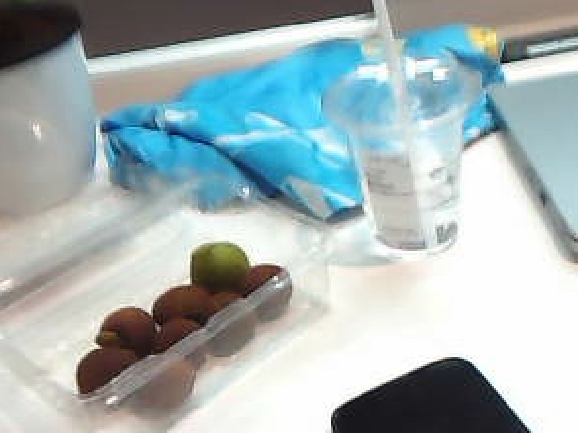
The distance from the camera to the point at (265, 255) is 60.2 cm.
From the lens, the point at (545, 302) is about 50.9 cm away.
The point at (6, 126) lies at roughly 64.5 cm from the camera.
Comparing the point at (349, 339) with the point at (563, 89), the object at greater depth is the point at (563, 89).
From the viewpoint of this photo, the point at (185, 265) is 60.8 cm away.
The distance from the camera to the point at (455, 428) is 43.1 cm.
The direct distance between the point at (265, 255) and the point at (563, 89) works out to 27.9 cm.
